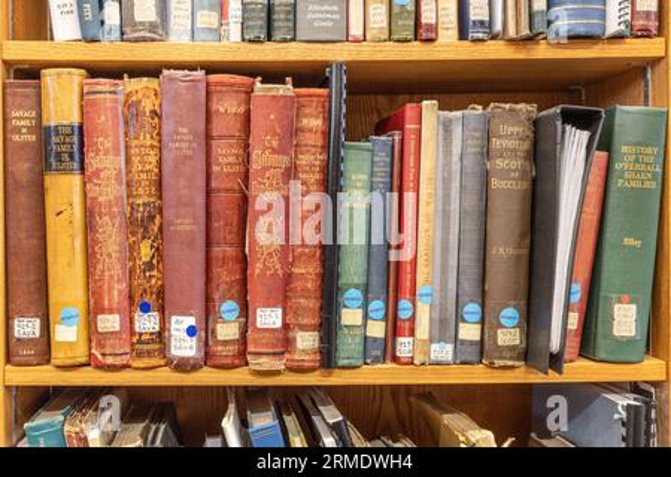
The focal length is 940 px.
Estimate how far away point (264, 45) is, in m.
1.002
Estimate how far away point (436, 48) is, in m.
1.010
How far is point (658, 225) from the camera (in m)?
1.020
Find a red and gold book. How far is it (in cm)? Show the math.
Location: (227, 218)
Edge pixels: (227, 367), (230, 75)
Size in pixels = sqrt((230 - 227)^2 + (367 - 75)^2) = 292 px
Real size: about 30.9 cm
Depth = focal length * real size / size in pixels = 940 * 30.9 / 292 = 99.5 cm
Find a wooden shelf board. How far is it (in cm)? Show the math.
Location: (331, 376)
Edge pixels: (5, 380), (662, 371)
Size in pixels = sqrt((662 - 5)^2 + (380 - 371)^2) = 657 px
Real size: about 70.3 cm
Depth = focal length * real size / size in pixels = 940 * 70.3 / 657 = 100.6 cm
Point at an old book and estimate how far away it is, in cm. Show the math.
Location: (182, 216)
Edge pixels: (182, 73), (185, 368)
Size in pixels = sqrt((185 - 182)^2 + (368 - 73)^2) = 295 px
Real size: about 30.8 cm
Depth = focal length * real size / size in pixels = 940 * 30.8 / 295 = 98.1 cm
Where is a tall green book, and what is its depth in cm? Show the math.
Location: (354, 254)
Edge pixels: (348, 367), (357, 143)
Size in pixels = sqrt((357 - 348)^2 + (367 - 143)^2) = 224 px
Real size: about 23.8 cm
Depth = focal length * real size / size in pixels = 940 * 23.8 / 224 = 99.9 cm
